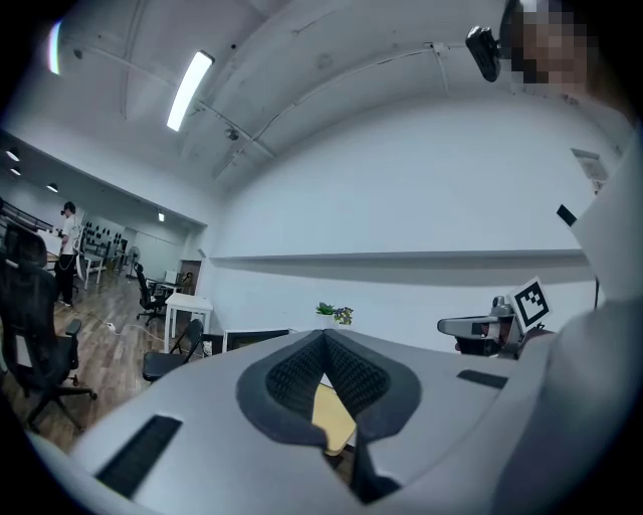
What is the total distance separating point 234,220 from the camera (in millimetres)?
2188

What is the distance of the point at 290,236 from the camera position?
1.30m

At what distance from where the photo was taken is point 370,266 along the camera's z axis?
1013 mm

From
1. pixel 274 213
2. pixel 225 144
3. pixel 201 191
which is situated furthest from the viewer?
pixel 201 191

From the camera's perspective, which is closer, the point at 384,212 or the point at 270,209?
the point at 384,212

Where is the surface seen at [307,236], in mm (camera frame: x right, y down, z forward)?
(-112, -158, 1181)

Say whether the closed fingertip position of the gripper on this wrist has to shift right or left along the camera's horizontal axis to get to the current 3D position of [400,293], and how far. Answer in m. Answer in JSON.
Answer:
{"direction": "right", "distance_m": 0.472}

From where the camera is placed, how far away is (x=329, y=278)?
1.17 metres

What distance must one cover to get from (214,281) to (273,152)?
247.8 centimetres

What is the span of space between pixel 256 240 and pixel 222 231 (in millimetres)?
1350

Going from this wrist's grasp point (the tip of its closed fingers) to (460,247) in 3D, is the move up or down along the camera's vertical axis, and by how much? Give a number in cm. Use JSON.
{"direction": "up", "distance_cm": 9.8}

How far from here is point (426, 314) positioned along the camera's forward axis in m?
0.74

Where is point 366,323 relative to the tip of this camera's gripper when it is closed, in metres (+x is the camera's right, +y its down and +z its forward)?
(0.279, 0.381, 0.812)

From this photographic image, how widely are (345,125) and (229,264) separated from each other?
251.7 cm

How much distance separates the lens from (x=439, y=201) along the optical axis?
705 millimetres

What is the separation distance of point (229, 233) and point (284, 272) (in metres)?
1.41

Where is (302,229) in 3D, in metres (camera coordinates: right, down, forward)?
(-0.159, -0.224, 1.235)

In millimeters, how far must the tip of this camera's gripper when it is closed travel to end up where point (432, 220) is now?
879

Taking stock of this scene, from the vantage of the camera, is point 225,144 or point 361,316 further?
point 225,144

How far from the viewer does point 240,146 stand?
1905 millimetres

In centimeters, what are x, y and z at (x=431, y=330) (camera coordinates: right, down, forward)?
(62.0, 41.7, 70.1)

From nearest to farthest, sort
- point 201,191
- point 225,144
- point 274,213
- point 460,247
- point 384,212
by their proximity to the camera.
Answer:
point 460,247 → point 384,212 → point 274,213 → point 225,144 → point 201,191

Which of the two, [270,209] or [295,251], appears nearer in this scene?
[295,251]

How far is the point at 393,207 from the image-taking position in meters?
0.85

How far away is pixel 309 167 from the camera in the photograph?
56.53 inches

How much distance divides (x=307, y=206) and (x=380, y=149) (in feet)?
2.52

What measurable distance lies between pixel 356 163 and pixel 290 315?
1.41 m
